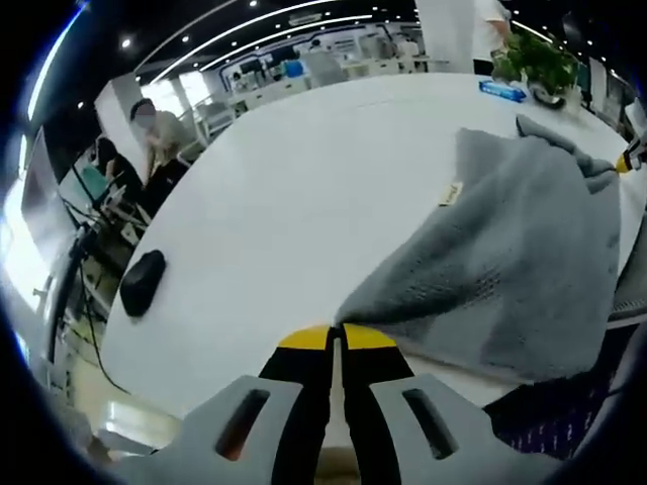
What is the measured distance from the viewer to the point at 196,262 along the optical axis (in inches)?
8.28

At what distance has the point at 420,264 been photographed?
0.425ft

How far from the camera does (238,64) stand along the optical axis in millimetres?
3946

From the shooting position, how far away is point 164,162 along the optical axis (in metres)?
1.247

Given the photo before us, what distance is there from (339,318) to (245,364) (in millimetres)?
78

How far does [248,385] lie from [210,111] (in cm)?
291.5

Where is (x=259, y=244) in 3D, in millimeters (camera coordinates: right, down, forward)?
(-70, 8, 202)

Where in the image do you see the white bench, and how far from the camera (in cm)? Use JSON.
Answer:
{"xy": [293, 192], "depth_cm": 24.8}

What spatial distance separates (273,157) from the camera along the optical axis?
0.343m

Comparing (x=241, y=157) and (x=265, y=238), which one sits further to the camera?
(x=241, y=157)

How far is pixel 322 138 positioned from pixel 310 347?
33.8 cm

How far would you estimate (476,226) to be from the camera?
5.37 inches

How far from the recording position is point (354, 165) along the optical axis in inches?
10.12

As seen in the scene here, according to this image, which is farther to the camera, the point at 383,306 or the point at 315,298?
the point at 315,298

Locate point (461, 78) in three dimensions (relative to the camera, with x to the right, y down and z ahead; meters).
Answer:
(0.625, -0.757, 0.675)

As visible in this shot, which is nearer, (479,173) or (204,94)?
(479,173)

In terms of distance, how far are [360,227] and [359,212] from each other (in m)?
0.020

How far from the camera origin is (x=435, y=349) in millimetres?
101

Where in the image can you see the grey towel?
(505,263)
